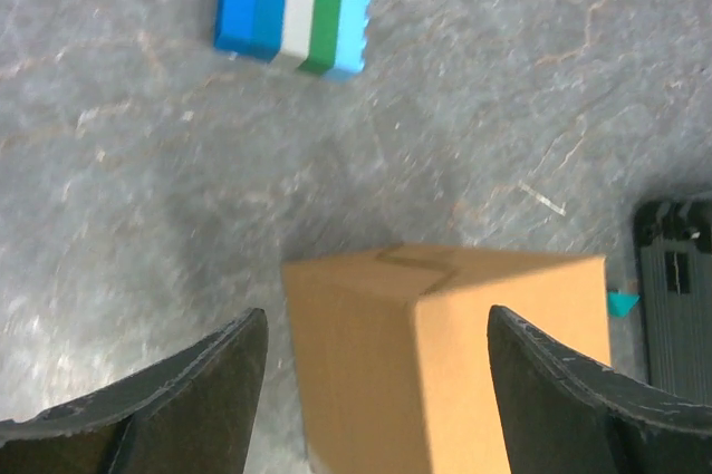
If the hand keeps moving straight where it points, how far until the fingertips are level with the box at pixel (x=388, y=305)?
3.4cm.
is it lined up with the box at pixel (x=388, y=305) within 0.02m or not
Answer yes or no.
no
